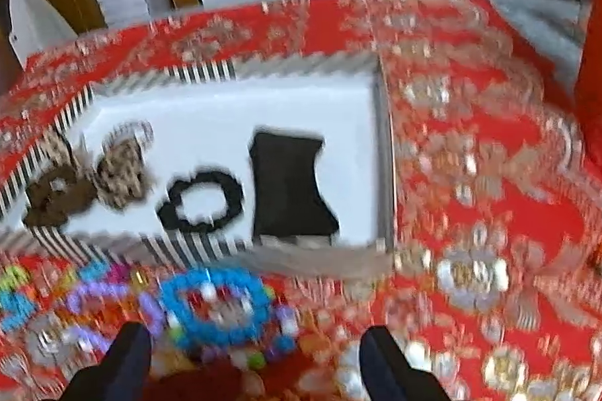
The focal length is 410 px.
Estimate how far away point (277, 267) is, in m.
0.235
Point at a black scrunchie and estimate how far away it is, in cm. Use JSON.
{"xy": [205, 178], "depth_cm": 31.0}
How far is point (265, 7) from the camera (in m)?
0.598
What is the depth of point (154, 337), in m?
0.233
